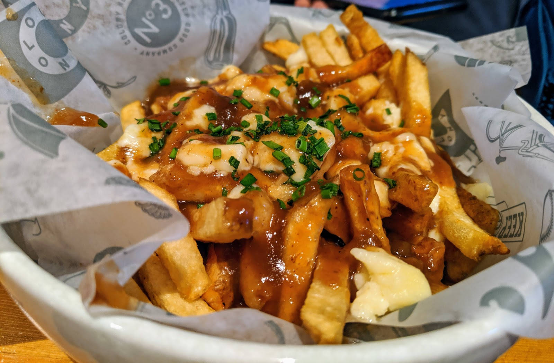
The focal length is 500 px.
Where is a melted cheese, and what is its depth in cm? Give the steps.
Pixel: (385, 284)
Endpoints: (356, 285), (428, 282)
Apparent size = √((428 − 356)² + (285 − 282)²) = 72 px
True size ≈ 2.8 cm
Depth = focal length × true size ÷ apparent size = 500 × 2.8 ÷ 72 = 19.4 cm
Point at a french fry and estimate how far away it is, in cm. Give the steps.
Pixel: (301, 251)
Endpoints: (287, 320), (317, 191)
Apparent size = √((317 − 287)² + (320 − 191)²) = 132 px
True size ≈ 5.4 cm
Depth = focal length × true size ÷ apparent size = 500 × 5.4 ÷ 132 = 20.5 cm
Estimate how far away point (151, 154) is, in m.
0.252
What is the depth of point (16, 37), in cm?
24.7
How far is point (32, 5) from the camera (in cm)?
25.7
